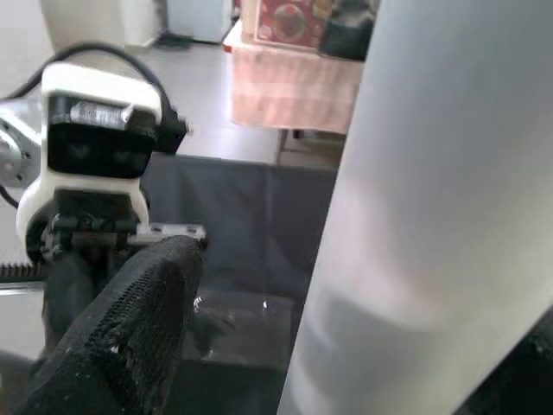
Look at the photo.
Operator: Tell me which of the point at (x=56, y=327) and the point at (x=149, y=126) sits nearer to the lens.
Robot: The point at (x=56, y=327).
Operator: Measure the point at (x=56, y=327) to the point at (x=312, y=47), straight line. Answer in cm.
Robot: 93.7 cm.
Operator: What distance is the point at (x=273, y=67) from the camera at, in cm?
Robot: 96.2 cm.
Operator: Is the distance from the camera to the point at (x=524, y=218) greater than the distance to the point at (x=498, y=382)? (yes/no)
Robot: No.
